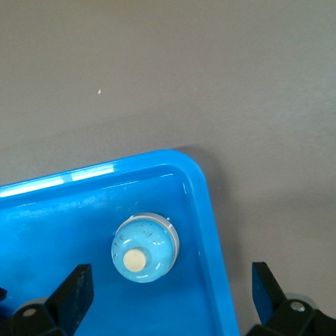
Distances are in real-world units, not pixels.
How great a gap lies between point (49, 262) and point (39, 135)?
13.8 centimetres

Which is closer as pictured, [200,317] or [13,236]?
[200,317]

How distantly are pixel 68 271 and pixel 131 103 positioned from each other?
192 mm

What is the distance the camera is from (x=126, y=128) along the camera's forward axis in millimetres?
279

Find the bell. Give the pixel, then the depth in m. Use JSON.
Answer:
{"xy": [145, 247], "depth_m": 0.240}

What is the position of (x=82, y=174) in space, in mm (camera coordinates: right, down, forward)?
(-78, 6, 254)

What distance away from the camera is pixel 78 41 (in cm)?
28.4

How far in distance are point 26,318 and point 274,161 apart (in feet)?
0.72

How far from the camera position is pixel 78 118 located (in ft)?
0.95

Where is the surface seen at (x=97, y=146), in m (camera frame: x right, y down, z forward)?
(-0.072, -0.022, 0.287)

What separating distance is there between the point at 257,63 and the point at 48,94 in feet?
0.71

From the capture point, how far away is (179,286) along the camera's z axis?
275 mm

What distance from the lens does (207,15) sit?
0.836 feet

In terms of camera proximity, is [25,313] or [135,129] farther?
[135,129]

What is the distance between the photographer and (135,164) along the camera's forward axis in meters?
0.24

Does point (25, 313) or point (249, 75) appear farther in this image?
point (249, 75)

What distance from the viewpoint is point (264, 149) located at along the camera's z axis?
0.25 meters

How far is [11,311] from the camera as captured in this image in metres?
0.32
